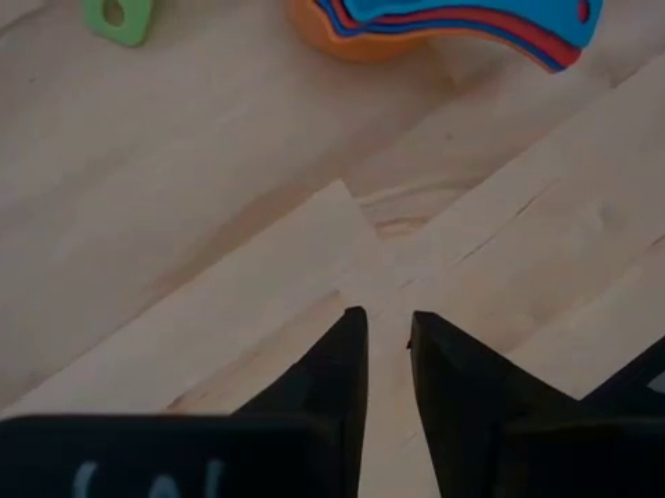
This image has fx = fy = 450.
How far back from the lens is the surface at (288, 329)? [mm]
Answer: Depth: 239 millimetres.
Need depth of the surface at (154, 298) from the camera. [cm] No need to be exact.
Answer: Maybe 23 centimetres.
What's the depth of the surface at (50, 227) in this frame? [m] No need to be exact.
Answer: Roughly 0.22 metres.
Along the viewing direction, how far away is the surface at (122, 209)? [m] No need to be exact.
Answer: I'd estimate 0.22 metres.
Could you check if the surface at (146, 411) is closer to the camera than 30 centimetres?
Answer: Yes.
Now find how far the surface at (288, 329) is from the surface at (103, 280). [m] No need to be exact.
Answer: Looks like 0.09 metres.
